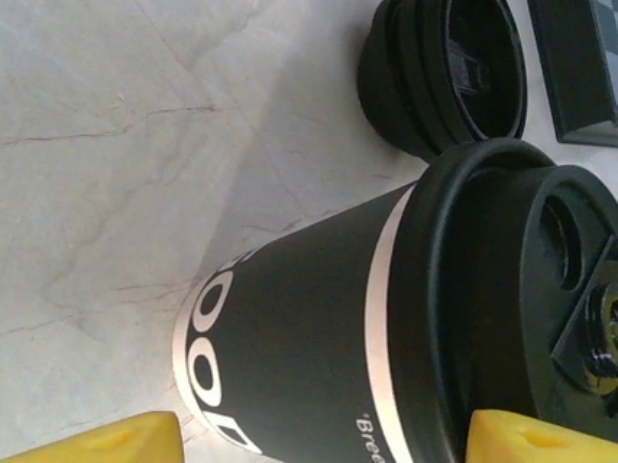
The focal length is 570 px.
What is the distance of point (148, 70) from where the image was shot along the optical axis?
19.3 centimetres

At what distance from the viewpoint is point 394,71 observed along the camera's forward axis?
24.1 cm

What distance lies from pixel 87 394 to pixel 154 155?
0.254ft

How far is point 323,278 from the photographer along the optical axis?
12.0 centimetres

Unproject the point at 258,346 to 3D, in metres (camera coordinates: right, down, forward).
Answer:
(-0.012, 0.027, 0.134)

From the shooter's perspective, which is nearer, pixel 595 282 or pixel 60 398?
pixel 595 282

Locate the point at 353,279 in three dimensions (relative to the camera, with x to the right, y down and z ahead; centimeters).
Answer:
(0.9, 0.9, 11.1)

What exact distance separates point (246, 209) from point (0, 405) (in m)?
0.101

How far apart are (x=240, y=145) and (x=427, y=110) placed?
0.081 metres

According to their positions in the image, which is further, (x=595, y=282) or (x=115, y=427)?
(x=595, y=282)

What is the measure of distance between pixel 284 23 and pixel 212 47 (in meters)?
0.043

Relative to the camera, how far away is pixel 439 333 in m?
0.094

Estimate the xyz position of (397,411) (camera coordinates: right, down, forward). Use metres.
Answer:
(0.015, 0.031, 0.097)

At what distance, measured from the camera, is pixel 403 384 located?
0.315 ft

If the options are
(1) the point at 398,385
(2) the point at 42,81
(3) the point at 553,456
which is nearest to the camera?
(3) the point at 553,456

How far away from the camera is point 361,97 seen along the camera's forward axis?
26.6cm

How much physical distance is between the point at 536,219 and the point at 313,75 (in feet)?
0.545

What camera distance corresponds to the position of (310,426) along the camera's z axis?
12.1 centimetres

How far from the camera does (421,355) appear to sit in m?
0.094

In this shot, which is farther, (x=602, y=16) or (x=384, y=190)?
(x=602, y=16)

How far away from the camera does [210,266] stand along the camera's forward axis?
0.197 metres

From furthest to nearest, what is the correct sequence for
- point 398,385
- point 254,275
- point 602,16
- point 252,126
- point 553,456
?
point 602,16 → point 252,126 → point 254,275 → point 398,385 → point 553,456

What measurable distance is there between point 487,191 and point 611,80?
0.365 metres
